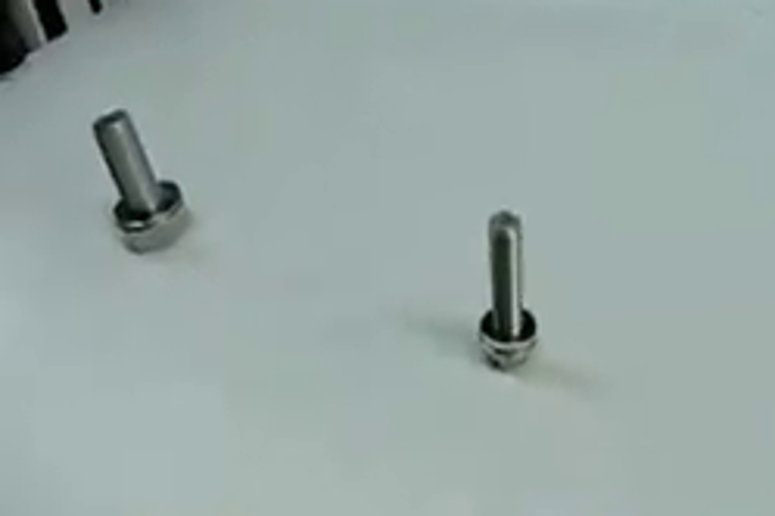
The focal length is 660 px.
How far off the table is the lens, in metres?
0.184
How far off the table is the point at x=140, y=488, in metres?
0.000
